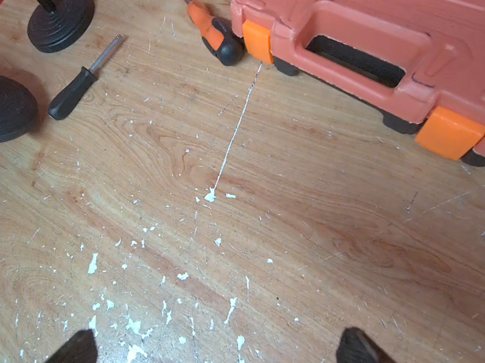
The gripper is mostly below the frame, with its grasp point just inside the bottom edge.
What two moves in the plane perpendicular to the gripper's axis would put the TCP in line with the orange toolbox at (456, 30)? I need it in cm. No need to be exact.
Move the gripper 18 cm to the right and 9 cm up.

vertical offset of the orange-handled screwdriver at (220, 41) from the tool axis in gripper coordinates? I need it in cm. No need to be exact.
Move 8 cm up.

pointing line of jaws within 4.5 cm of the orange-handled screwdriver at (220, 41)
nope

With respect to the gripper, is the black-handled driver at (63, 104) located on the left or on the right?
For the black-handled driver at (63, 104), it's left.

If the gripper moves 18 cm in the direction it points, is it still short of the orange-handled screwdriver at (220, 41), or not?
yep

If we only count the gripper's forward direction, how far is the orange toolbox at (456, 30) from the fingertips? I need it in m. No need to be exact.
0.18 m from the fingertips.

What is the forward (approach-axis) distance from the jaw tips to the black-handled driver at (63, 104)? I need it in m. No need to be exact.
About 0.32 m.

